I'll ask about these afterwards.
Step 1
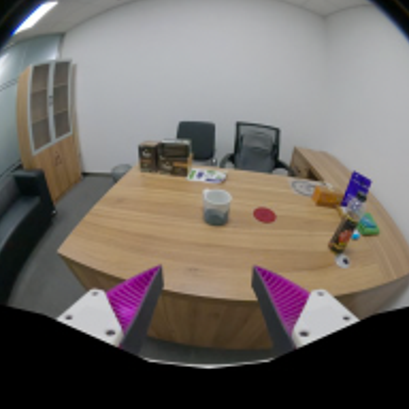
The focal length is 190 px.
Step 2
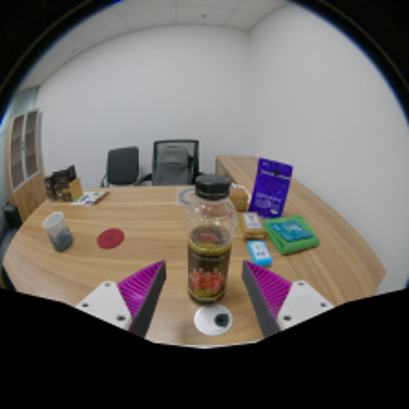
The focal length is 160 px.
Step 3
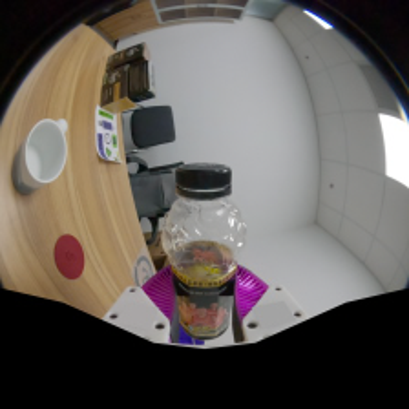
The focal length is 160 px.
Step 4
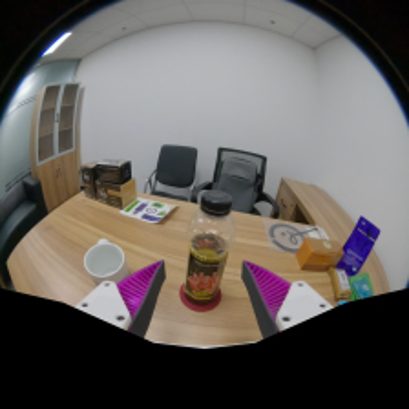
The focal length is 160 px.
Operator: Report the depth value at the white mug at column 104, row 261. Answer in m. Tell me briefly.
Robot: About 0.28 m from the camera.
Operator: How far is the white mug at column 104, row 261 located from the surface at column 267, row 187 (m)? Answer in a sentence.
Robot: It's about 1.72 m.
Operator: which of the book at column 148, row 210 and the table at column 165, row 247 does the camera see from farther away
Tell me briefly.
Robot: The book.
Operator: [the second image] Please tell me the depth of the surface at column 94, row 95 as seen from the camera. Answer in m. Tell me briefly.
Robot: Around 1.22 m.
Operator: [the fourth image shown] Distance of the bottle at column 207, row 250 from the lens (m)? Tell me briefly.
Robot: 0.20 m, roughly.
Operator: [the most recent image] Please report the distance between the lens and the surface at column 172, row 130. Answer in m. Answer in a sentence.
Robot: The surface at column 172, row 130 sits about 1.59 m away.
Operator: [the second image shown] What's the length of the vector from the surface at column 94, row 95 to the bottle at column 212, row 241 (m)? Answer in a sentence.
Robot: I get 2.22 m.
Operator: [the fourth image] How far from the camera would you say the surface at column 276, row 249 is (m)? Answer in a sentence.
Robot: The depth is 0.46 m.
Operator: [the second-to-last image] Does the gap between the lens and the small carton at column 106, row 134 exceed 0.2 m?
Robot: yes
